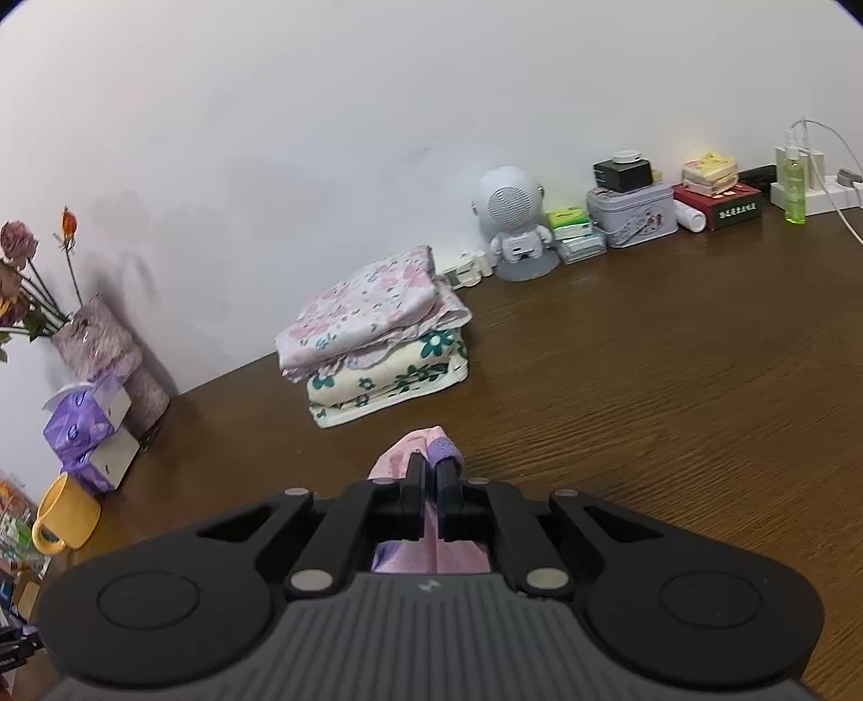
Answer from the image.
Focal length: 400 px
The garment @ [394, 300], length end to end? Answer in a sentence.
Answer: Lengthwise, the garment @ [394, 300] comes in at around 166mm.
please estimate depth for the garment @ [394, 300]
Answer in a sentence.
Answer: The distance from the camera to the garment @ [394, 300] is 344mm.
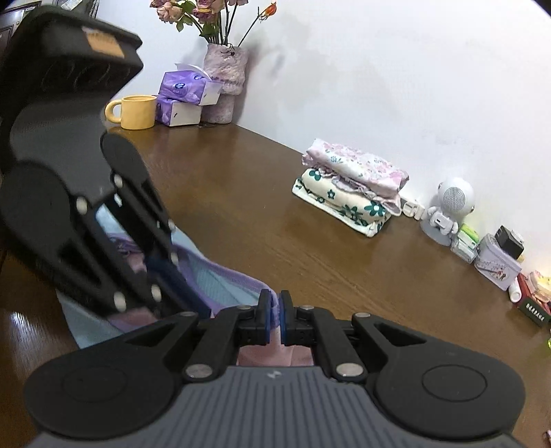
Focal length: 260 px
The pastel garment @ [360, 213], length end to end? Answer in a sentence.
Answer: Lengthwise, the pastel garment @ [360, 213] comes in at around 166mm.
please estimate depth for the pastel garment @ [360, 213]
Answer in a sentence.
Answer: The distance from the camera to the pastel garment @ [360, 213] is 378mm.
